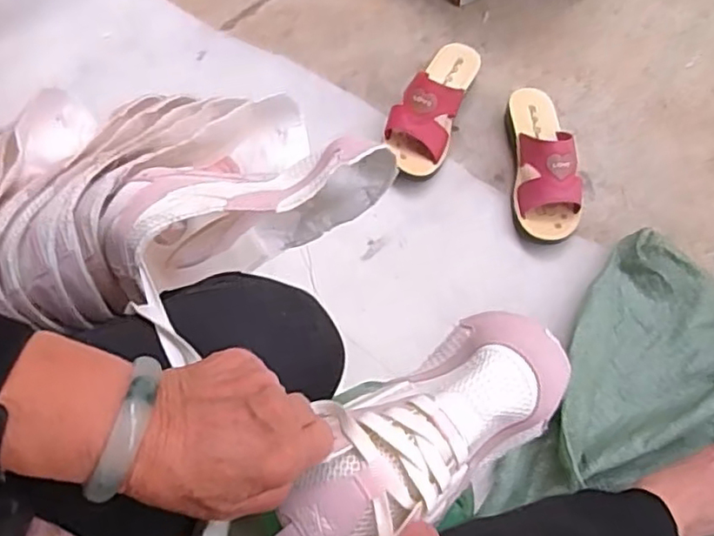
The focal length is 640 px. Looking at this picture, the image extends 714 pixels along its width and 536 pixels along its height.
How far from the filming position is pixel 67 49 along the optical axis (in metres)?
0.94

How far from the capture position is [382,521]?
34.1 cm

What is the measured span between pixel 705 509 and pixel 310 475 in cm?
48.5

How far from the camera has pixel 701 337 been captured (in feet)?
2.42

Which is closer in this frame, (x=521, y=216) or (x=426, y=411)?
(x=426, y=411)

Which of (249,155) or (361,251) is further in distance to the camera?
(361,251)

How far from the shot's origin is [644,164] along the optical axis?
34.67 inches

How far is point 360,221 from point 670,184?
422 mm

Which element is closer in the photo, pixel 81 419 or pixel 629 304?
pixel 81 419

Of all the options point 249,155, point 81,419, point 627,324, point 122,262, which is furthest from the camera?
point 627,324

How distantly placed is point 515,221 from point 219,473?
0.61 meters

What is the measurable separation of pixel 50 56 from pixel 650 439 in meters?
0.94

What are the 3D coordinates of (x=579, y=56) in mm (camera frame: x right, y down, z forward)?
(329, -313, 951)

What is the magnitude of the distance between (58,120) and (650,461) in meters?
0.70

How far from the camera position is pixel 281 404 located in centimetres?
30.9

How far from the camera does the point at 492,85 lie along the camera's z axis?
3.012ft

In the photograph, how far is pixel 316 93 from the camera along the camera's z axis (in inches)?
35.93

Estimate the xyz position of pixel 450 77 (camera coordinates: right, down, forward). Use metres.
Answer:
(0.127, -0.261, 0.880)

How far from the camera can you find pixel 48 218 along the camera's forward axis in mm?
488

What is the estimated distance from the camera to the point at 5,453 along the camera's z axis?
257 mm

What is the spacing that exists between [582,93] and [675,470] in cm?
53.5

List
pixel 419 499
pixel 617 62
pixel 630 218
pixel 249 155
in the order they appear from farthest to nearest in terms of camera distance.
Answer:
1. pixel 617 62
2. pixel 630 218
3. pixel 249 155
4. pixel 419 499

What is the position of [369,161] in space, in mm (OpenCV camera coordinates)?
(10, -84, 509)
